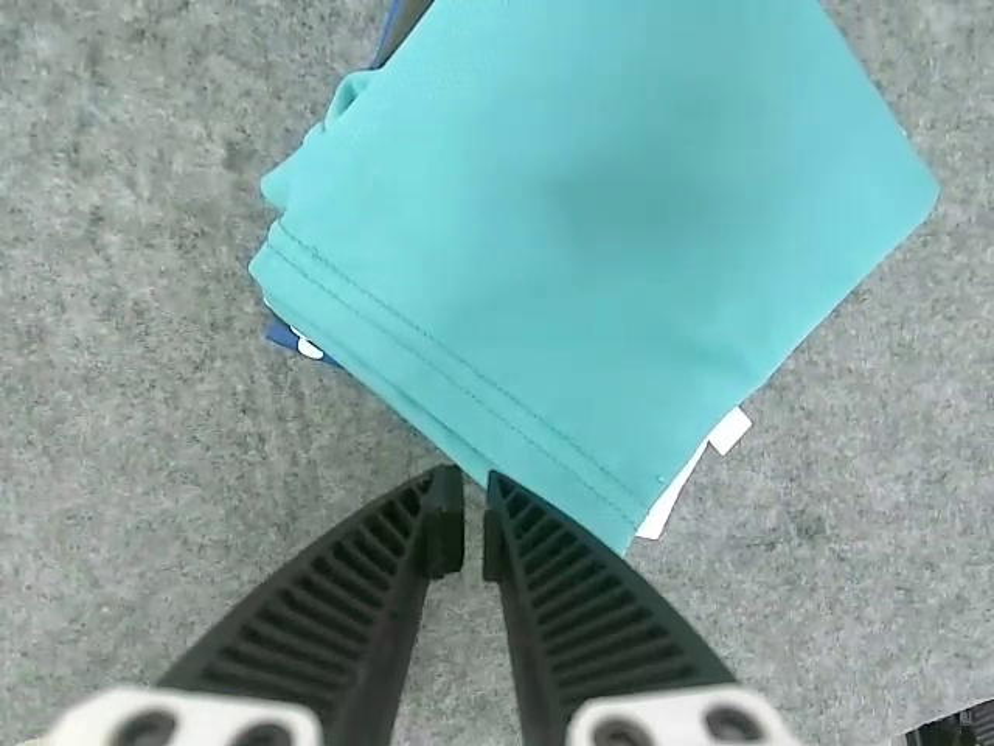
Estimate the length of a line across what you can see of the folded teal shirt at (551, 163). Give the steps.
Physical span: about 14.1 cm
Endpoints: (405, 39), (784, 360)
Span in pixels = sqrt((784 - 405)^2 + (360 - 39)^2) = 497 px
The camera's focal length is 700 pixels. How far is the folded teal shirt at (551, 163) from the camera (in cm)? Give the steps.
Distance from the camera = focal length * physical span / span in pixels = 700 * 14.1 / 497 = 19.9 cm
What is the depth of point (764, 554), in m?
0.301
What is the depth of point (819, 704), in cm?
31.1
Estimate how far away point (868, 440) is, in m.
0.304
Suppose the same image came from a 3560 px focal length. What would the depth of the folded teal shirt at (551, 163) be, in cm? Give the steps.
Distance from the camera = focal length * physical span / span in pixels = 3560 * 14.1 / 497 = 101.0 cm
